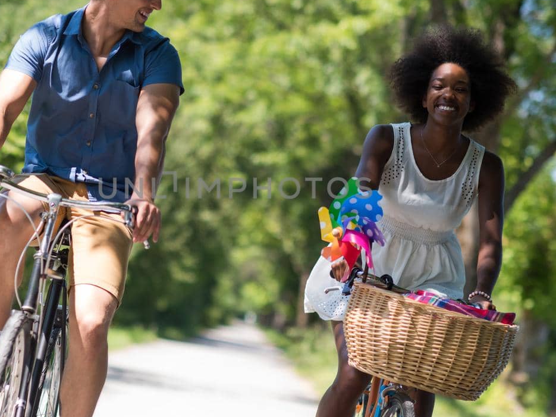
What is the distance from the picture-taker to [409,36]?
38498 mm

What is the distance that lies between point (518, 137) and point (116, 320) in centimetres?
3041

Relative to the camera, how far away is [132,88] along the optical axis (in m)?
8.21

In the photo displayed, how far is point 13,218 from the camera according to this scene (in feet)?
25.5

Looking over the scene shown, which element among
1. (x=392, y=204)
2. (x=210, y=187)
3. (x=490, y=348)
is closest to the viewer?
(x=490, y=348)

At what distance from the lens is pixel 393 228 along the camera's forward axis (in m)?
8.95

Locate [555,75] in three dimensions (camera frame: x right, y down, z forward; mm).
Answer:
(4187, -2009, 30564)

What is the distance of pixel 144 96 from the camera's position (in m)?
8.11

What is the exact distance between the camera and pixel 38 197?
728 centimetres

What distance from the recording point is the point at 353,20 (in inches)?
1521

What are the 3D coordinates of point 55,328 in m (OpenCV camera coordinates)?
(-0.90, 0.48, 8.15)

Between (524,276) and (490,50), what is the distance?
156 feet

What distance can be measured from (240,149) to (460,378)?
5558 cm

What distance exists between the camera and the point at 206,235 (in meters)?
66.9

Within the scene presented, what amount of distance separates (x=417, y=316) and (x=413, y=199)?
1478 mm

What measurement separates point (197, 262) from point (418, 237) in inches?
2269

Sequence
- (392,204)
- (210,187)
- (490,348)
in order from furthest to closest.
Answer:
(210,187) > (392,204) > (490,348)

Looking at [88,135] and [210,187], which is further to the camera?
[210,187]

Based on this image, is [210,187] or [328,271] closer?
[328,271]

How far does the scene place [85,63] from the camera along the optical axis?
822 centimetres

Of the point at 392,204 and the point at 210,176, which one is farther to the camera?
the point at 210,176

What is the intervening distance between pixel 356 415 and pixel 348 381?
17.5 inches

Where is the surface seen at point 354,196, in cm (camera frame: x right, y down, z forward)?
(30, -5, 799)
